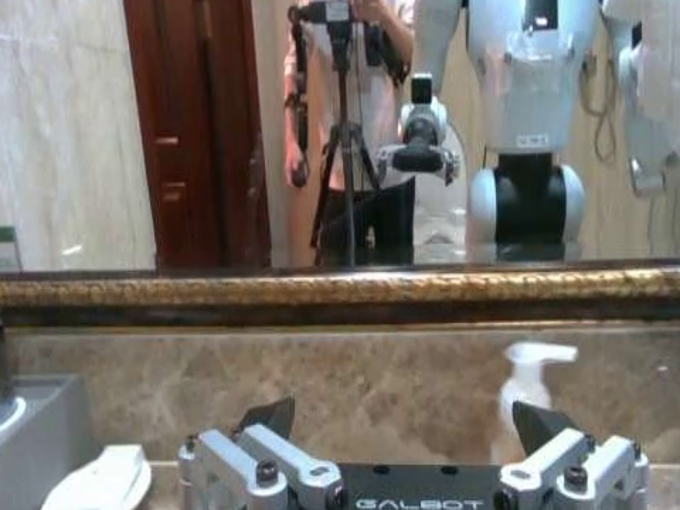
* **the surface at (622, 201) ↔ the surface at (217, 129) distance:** 201.0 centimeters
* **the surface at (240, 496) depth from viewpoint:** 14.4 centimeters
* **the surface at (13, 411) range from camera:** 50.2 centimeters
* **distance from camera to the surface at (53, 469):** 51.0 centimeters
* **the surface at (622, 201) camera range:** 232.2 centimeters
